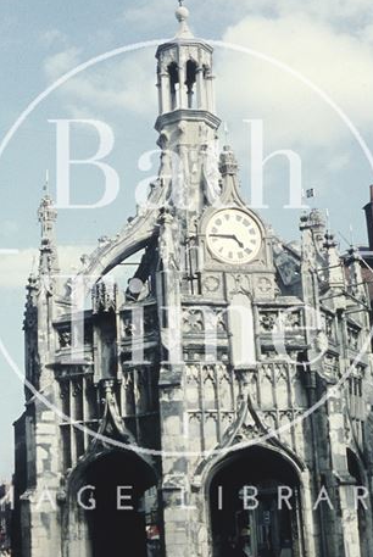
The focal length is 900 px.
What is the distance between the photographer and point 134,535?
29.4 metres

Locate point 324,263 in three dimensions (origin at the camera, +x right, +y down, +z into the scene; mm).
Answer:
(4311, -456, 28048)

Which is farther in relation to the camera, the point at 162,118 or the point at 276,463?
the point at 162,118

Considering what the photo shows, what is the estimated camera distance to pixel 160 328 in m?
23.6

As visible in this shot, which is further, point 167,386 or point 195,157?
point 195,157

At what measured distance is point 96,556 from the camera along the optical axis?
1010 inches

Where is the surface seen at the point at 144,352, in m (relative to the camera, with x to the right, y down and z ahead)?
(-1.13, 1.99, 24.09)

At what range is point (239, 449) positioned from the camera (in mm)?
23190

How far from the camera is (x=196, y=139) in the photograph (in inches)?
1184

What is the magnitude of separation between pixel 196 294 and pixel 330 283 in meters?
4.23

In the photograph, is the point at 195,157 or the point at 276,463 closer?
the point at 276,463

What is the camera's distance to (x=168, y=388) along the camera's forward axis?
75.1ft

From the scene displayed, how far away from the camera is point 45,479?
79.2 ft

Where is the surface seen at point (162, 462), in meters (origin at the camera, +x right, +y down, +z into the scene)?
(-0.60, 4.62, 22.62)

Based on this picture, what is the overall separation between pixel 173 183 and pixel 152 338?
23.9 feet

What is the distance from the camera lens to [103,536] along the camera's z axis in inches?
1067

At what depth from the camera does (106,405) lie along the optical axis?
2399 cm

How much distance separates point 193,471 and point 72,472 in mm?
3379

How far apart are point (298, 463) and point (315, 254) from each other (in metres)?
6.39

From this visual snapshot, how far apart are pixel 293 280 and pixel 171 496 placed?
9457mm

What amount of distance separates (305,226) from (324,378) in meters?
4.58
